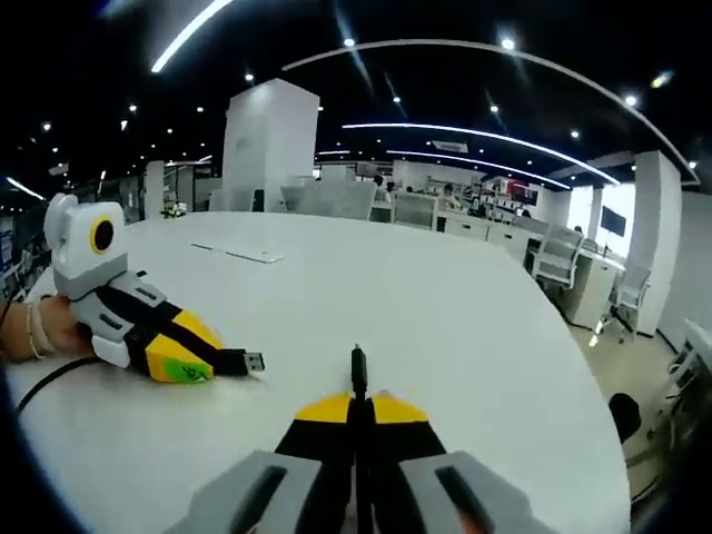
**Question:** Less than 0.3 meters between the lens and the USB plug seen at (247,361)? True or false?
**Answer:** True.

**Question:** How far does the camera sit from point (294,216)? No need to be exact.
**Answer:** Around 1.01 meters.

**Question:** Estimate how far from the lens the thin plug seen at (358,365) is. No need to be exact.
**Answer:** Around 0.13 meters.

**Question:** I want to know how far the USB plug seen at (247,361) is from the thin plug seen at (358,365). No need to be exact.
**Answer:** Around 0.07 meters.

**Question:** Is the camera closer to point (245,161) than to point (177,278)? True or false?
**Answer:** False.

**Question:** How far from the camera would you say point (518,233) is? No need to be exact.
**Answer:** Around 1.77 meters.

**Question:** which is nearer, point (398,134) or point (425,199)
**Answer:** Point (425,199).

